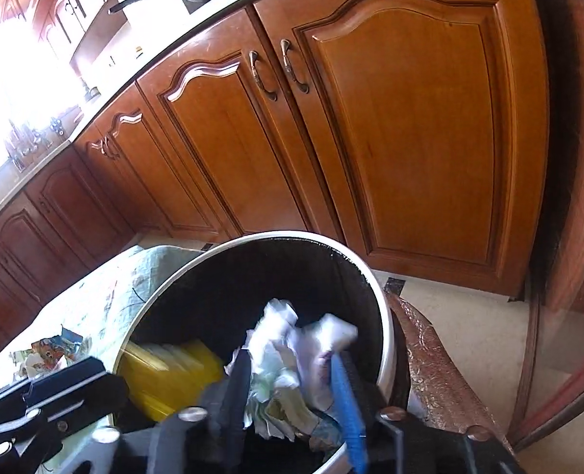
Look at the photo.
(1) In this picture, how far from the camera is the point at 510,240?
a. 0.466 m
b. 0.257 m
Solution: a
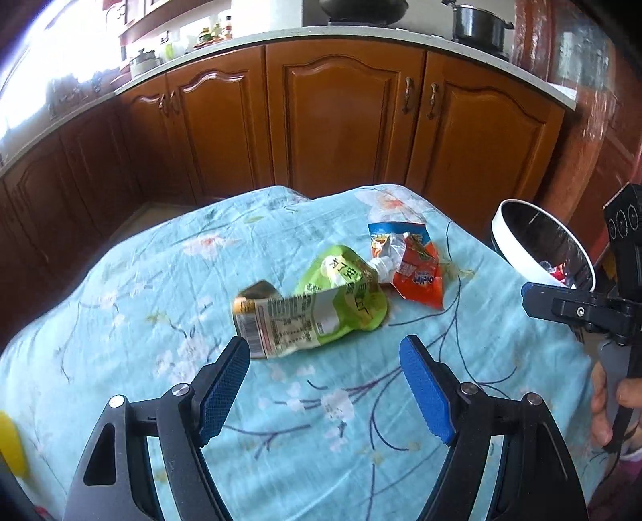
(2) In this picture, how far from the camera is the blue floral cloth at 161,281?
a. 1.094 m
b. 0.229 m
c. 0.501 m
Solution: b
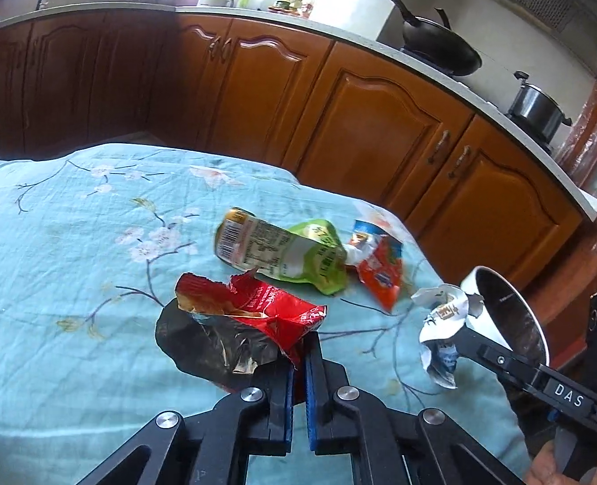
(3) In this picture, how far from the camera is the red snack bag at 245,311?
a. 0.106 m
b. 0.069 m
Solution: a
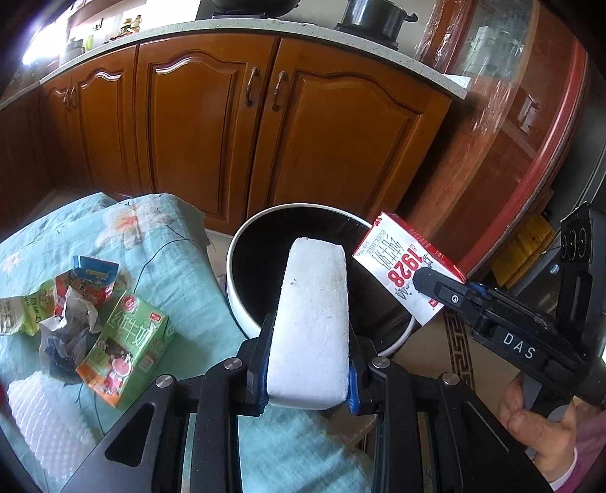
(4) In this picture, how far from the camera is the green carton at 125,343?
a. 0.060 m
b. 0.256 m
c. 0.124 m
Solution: c
